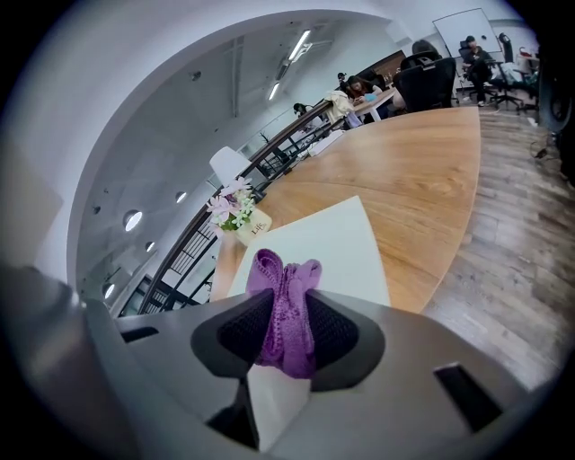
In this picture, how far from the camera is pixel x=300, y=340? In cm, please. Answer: 8.9
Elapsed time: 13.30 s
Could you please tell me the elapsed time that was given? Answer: 13.30 s
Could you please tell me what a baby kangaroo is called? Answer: A joey
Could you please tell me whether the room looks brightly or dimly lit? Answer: Brightly lit
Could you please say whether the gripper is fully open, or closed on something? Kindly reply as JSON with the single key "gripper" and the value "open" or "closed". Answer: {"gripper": "closed"}
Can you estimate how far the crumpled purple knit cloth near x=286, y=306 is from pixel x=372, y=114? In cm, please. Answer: 181.1
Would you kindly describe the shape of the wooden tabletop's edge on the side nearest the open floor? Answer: The tabletop's edge is curved and rounded on that side.
